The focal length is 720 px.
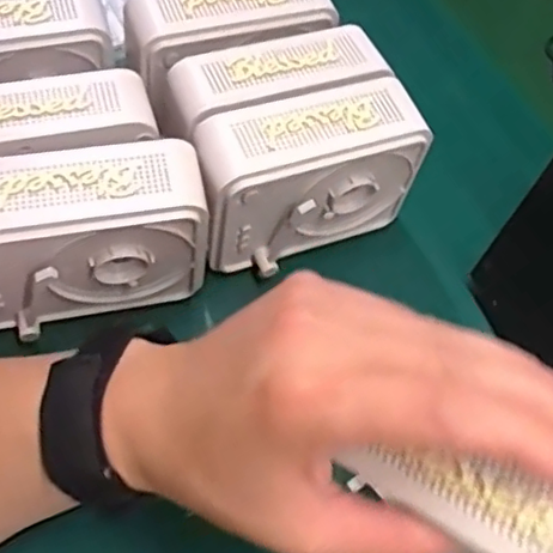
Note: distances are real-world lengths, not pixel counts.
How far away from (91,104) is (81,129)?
1.5 cm

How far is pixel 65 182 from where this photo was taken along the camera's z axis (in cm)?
33.3

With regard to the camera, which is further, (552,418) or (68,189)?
(68,189)

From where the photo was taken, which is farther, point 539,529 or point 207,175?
point 207,175

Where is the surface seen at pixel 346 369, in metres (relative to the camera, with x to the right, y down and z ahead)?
(0.022, 0.028, 0.229)

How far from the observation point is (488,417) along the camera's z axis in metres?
0.219

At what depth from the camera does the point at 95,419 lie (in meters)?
0.274

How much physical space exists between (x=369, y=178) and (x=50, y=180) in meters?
0.168

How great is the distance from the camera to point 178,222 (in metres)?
0.344

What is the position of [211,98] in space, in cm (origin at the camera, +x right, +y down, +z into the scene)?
(-3.4, -9.3, 37.0)

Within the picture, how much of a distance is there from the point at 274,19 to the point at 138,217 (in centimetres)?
15.7

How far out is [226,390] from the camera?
24.4 centimetres

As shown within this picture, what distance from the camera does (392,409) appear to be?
0.713 feet

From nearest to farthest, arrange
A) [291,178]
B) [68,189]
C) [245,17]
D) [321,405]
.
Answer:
[321,405] < [68,189] < [291,178] < [245,17]

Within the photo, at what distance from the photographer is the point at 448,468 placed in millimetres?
247

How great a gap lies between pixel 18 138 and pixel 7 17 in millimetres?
84

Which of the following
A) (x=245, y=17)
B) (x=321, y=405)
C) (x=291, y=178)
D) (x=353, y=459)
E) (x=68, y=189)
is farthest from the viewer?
(x=245, y=17)

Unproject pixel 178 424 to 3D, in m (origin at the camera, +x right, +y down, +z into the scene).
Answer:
(-0.033, 0.048, 0.250)

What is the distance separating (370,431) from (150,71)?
26.5 centimetres

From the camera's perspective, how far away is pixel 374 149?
37.4 centimetres

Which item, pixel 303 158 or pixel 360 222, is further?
pixel 360 222

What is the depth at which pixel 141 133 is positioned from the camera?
0.359 m

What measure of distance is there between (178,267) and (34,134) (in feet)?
0.327
